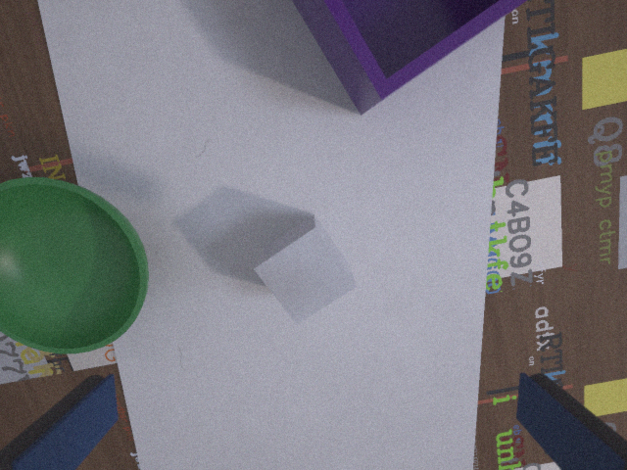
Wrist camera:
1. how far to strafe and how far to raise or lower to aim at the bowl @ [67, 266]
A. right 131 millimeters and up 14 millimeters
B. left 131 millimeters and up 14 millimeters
B
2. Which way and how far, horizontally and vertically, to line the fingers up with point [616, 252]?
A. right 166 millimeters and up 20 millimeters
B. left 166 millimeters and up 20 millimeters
A
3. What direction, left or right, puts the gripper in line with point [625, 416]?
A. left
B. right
B
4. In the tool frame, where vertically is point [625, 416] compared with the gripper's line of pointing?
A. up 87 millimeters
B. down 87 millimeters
B
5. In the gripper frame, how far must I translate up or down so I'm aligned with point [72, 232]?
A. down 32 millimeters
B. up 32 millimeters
B
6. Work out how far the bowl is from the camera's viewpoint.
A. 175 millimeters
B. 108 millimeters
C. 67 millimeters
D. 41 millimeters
A
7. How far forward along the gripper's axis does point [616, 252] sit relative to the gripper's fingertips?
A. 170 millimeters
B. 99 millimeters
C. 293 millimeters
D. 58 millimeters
B
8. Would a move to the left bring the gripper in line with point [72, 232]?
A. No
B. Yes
B
